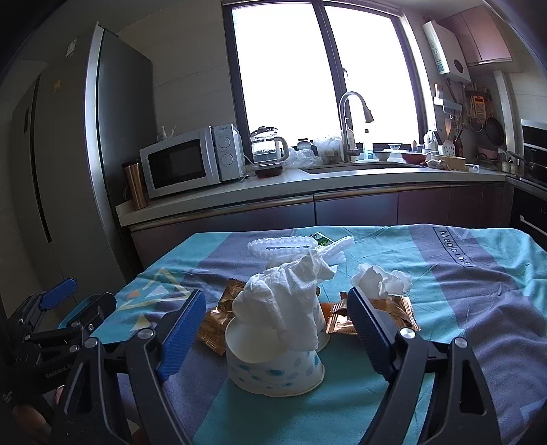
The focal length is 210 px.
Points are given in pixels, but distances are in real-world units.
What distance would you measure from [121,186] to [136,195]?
11.0cm

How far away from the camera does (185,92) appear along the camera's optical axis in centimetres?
95.5

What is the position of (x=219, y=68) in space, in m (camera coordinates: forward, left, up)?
(0.920, 0.330, 1.001)

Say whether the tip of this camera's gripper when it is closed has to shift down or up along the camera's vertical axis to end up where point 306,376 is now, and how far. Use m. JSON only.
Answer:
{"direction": "down", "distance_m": 0.071}

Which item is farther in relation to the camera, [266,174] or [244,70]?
[244,70]

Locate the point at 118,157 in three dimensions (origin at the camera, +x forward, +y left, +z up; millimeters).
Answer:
(668, 669, 342)

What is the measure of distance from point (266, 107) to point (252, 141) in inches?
13.96

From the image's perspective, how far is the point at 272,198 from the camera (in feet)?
2.239

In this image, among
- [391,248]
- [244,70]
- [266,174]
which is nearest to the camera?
[391,248]

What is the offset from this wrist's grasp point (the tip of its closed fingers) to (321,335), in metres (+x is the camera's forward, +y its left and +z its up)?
(0.058, -0.044, -0.060)

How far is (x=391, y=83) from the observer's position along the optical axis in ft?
3.501

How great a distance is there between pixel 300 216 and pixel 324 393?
59.5 centimetres

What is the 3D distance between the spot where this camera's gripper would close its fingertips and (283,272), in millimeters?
21

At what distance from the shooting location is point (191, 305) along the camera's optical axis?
0.095 m

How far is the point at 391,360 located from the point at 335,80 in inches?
59.71

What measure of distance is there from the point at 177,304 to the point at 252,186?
0.488 meters

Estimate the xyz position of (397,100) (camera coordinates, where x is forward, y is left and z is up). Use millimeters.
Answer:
(1121, -915, 1025)

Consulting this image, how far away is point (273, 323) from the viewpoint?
120 mm

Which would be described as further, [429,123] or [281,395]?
[429,123]

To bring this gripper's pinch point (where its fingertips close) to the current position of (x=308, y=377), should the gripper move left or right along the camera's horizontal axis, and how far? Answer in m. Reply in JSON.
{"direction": "right", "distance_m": 0.026}

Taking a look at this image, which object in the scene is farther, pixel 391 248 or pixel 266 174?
pixel 266 174

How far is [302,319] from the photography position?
0.378ft

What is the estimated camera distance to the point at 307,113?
1.167 m

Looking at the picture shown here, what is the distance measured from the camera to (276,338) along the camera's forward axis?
122 millimetres

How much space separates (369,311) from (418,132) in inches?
69.83

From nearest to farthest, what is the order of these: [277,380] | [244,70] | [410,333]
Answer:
1. [410,333]
2. [277,380]
3. [244,70]

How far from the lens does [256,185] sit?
0.688 meters
